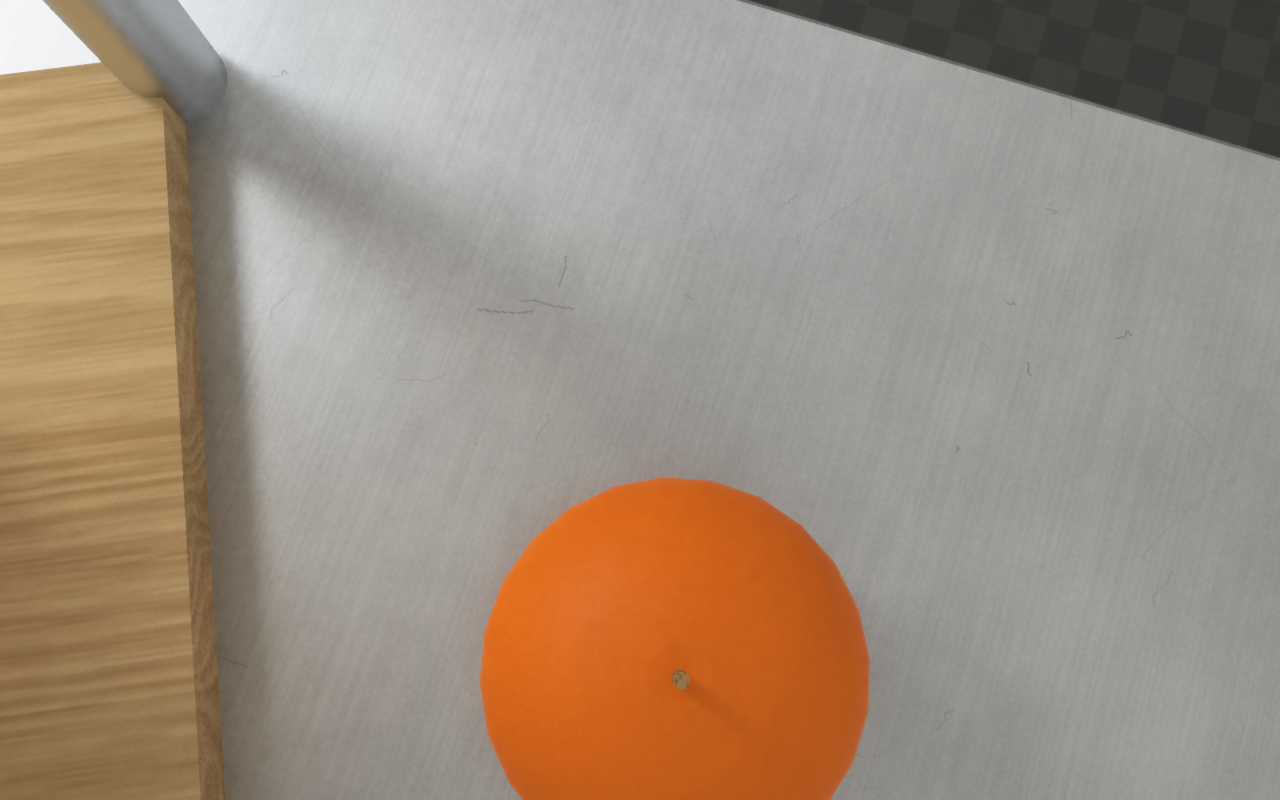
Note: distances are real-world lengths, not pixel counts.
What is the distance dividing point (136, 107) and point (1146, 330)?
228 millimetres

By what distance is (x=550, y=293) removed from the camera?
0.255m

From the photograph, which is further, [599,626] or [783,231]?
[783,231]

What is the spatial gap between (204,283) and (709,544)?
139mm

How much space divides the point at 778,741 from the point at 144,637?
0.429ft

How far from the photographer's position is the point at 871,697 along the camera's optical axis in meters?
0.238

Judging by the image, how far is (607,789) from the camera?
178 mm

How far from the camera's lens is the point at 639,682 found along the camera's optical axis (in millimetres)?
176

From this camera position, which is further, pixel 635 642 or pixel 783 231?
pixel 783 231

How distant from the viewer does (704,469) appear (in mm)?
248

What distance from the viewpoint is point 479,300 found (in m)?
0.255

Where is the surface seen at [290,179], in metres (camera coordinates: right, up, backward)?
(-0.080, 0.050, -0.261)

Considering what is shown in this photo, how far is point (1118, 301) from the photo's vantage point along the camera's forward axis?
0.254m

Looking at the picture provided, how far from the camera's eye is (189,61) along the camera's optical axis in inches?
9.71

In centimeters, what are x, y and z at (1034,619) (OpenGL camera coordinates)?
(8.3, -4.6, -24.1)

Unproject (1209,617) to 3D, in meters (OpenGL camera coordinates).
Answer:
(0.120, -0.046, -0.241)

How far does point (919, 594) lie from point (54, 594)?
0.583 feet

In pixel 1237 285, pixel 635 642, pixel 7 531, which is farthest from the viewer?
pixel 1237 285

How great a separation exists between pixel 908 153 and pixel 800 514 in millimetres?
87

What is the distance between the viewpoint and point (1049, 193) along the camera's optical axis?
259 mm

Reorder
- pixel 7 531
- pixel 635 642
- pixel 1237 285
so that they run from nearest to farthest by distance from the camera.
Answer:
1. pixel 635 642
2. pixel 7 531
3. pixel 1237 285

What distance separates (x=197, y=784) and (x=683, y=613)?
111 mm

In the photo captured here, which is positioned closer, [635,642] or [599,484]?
[635,642]
